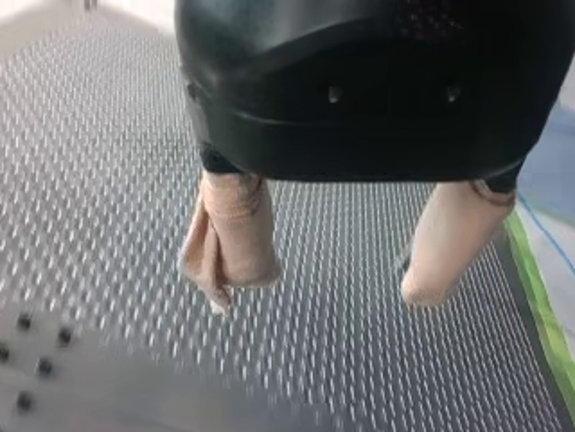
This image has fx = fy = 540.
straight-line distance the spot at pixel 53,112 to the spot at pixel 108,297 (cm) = 27.7
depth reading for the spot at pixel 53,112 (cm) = 64.4
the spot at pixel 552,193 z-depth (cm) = 113.6
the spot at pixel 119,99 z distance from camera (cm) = 72.6
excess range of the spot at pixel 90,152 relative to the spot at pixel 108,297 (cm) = 14.5
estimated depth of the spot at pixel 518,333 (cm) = 67.2
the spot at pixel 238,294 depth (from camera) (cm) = 53.5
